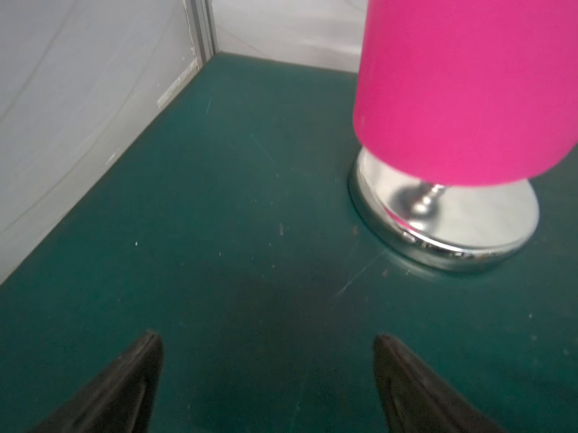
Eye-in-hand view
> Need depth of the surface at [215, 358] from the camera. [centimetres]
14.9 cm
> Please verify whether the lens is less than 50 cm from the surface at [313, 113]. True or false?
true
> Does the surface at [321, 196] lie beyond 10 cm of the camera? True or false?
true
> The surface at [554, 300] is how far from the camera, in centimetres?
18.4 cm
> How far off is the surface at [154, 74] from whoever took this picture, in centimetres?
32.1 cm
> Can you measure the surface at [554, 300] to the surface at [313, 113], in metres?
0.253 m
